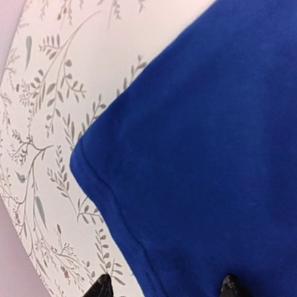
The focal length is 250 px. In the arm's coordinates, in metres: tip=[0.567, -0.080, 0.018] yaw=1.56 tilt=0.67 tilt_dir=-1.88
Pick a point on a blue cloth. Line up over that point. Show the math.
Blue cloth: at (285, 134)
Going straight down, the gripper lands at: (187, 270)
Error right in the image ≈ 0.033 m
Error up in the image ≈ 0.063 m
Image right, in the arm's axes = (cos(yaw), sin(yaw)) = (cos(1.56), sin(1.56)) = (0.011, 1.000)
Image up, in the arm's axes = (-sin(yaw), cos(yaw)) = (-1.000, 0.011)
Move = error right · image right + error up · image up = 0.033 · (0.011, 1.000) + 0.063 · (-1.000, 0.011) = (-0.063, 0.034) m
Goal = tip + move = (0.567, -0.080) + (-0.063, 0.034) = (0.504, -0.046) m
Length of the move = √((-0.063)² + 0.034²) = 0.072 m
Already lined up (within 0.02 m)? 0.072 ≥ 0.02, so no
